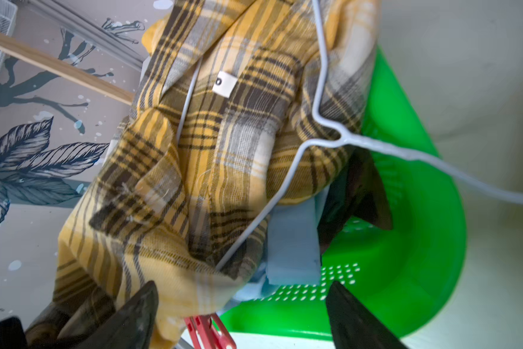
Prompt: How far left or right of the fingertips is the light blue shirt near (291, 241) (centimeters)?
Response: Right by 3.5 centimeters

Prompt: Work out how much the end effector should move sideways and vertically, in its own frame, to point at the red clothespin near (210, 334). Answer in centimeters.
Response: Left by 2.2 centimeters, down by 6.6 centimeters

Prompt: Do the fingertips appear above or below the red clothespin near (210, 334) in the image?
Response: Above

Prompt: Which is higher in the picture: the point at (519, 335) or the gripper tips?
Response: The gripper tips

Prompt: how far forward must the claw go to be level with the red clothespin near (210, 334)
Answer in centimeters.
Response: Approx. 1.6 centimeters

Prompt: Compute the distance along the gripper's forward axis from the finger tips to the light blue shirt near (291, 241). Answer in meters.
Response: Approx. 0.047 meters

